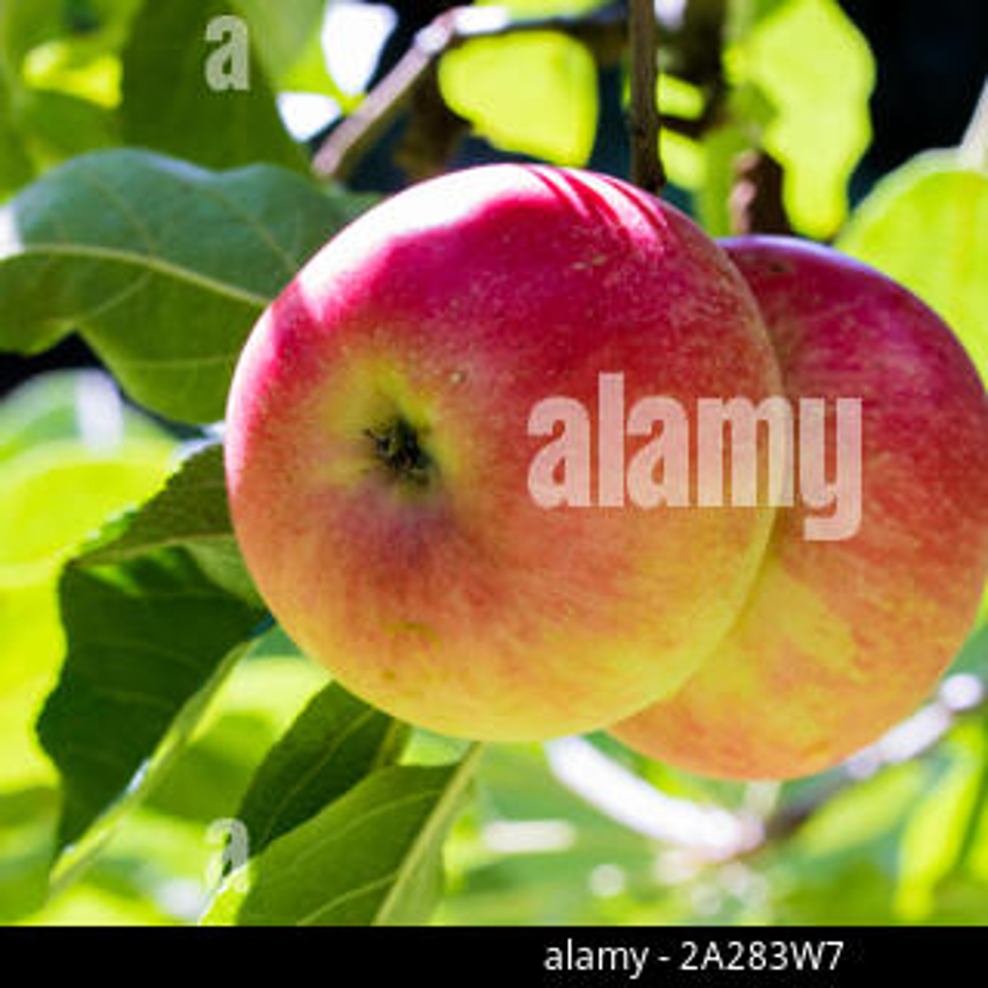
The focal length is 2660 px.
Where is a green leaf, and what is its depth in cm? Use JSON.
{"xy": [140, 643], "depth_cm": 36.1}
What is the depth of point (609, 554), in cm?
30.5
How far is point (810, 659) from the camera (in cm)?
33.3
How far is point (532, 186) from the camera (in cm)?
31.6
